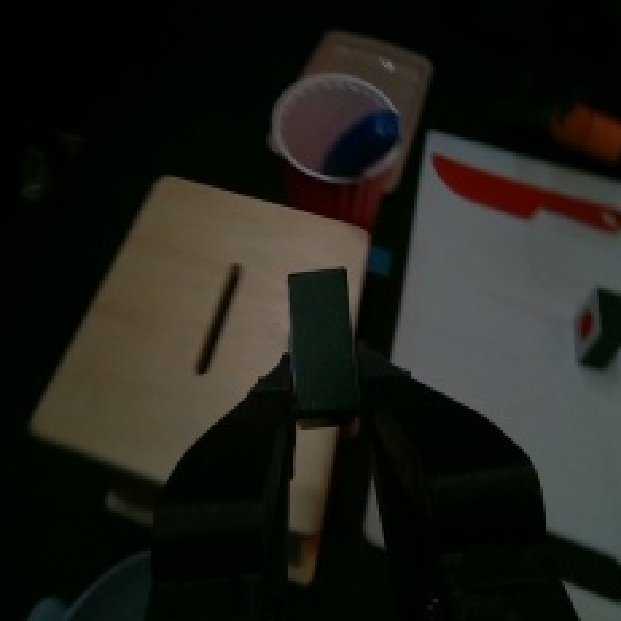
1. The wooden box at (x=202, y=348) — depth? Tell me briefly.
From the viewpoint of this photo, the wooden box at (x=202, y=348) is 9.0 in away.
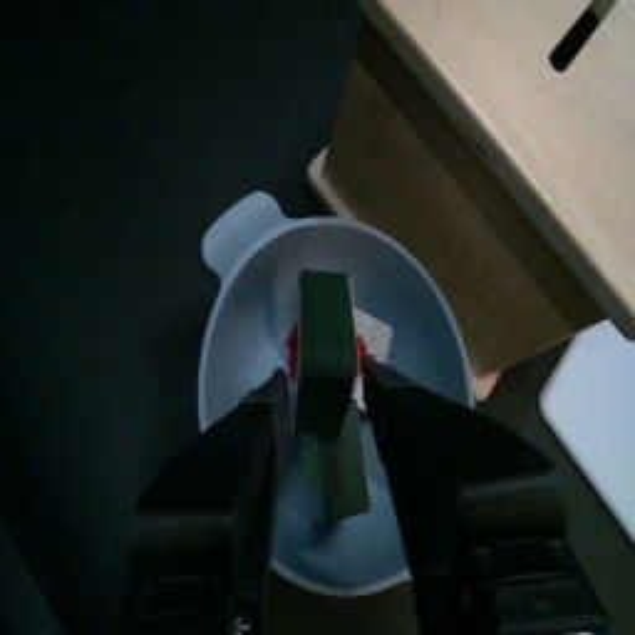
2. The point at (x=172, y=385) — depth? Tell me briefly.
From the viewpoint of this photo, the point at (x=172, y=385) is 7.9 in away.
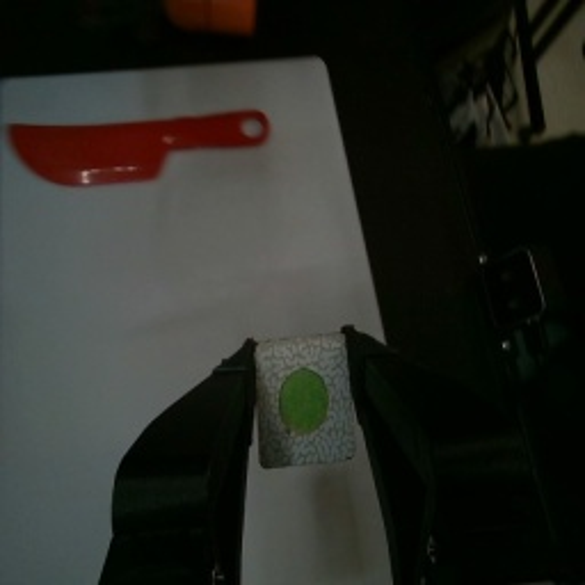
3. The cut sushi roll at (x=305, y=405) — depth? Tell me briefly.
From the viewpoint of this photo, the cut sushi roll at (x=305, y=405) is 4.8 in away.
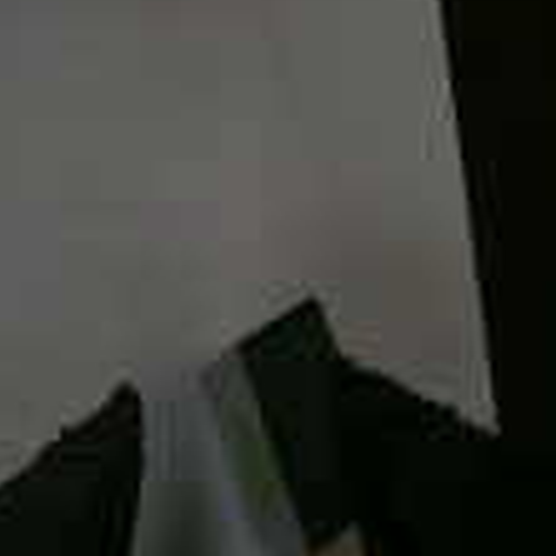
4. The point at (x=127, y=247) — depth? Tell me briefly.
From the viewpoint of this photo, the point at (x=127, y=247) is 7.9 in away.
